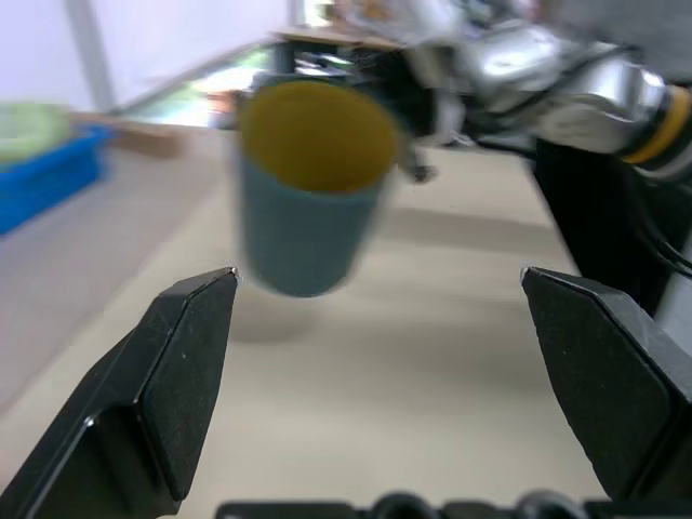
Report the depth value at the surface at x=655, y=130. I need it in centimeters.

29.3 cm

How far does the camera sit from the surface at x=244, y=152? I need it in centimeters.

20.5 cm

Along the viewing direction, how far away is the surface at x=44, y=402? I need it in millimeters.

264 mm

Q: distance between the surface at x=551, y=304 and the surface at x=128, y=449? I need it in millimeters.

82 mm

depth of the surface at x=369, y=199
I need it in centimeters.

21.5 cm

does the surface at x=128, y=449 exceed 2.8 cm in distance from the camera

Yes

